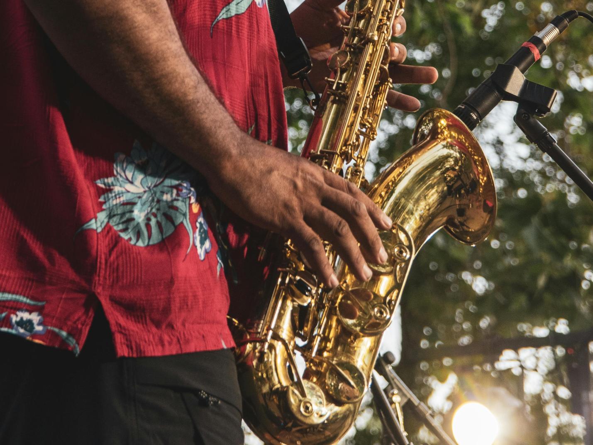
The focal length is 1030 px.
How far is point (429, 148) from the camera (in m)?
1.19
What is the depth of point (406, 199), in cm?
113.1
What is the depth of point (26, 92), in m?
0.83
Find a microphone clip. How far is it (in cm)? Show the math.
Location: (523, 90)
Opposite edges: (493, 72), (551, 106)
Apparent span = sqrt((551 - 493)**2 + (106 - 72)**2) = 67 px
True span ~ 7.4 cm
Depth = focal length * true span / apparent span = 1030 * 7.4 / 67 = 113.8 cm
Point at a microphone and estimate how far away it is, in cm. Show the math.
Location: (516, 61)
Opposite edges: (462, 120), (574, 10)
Apparent span = sqrt((574 - 462)**2 + (120 - 10)**2) = 157 px
True span ~ 17.2 cm
Depth = focal length * true span / apparent span = 1030 * 17.2 / 157 = 112.8 cm
